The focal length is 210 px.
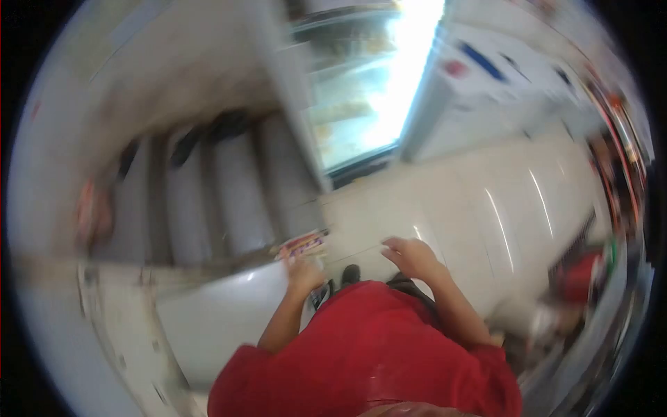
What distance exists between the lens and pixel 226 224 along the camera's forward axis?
1.134 metres

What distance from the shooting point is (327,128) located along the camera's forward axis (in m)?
0.932

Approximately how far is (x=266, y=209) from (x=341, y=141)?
591mm

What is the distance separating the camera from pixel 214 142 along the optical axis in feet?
3.907

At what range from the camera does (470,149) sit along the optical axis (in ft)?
4.206

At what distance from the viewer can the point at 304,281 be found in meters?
0.535

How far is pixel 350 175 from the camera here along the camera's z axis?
52.60 inches

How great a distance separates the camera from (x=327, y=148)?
3.534 feet

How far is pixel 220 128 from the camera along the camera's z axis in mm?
1200

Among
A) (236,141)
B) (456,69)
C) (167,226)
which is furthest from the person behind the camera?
(236,141)

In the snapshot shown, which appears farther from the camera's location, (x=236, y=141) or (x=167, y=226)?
(x=236, y=141)

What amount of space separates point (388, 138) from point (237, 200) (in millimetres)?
1010

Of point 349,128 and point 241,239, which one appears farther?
point 241,239

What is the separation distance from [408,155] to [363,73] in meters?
0.790

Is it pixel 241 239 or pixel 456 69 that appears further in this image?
pixel 241 239

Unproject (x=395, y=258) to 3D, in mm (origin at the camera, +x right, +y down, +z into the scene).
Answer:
(137, 98, 453)

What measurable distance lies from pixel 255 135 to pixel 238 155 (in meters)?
0.179

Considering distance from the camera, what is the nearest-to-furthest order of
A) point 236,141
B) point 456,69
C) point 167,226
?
point 456,69
point 167,226
point 236,141

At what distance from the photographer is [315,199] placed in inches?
55.70

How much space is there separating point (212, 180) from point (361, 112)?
0.943 meters

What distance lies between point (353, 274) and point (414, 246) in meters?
0.972

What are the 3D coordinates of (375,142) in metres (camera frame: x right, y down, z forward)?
(0.255, -0.445, 1.252)

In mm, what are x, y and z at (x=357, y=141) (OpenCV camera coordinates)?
(138, -412, 1162)
